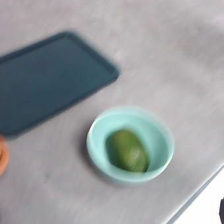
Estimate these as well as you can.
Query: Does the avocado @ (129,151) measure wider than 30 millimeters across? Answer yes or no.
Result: yes
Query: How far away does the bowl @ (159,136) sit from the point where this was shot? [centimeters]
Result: It's 45.1 centimeters away.
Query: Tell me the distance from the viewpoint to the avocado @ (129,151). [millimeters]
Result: The avocado @ (129,151) sits about 432 millimeters away.
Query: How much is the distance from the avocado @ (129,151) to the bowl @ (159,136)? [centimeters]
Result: Roughly 5.6 centimeters.
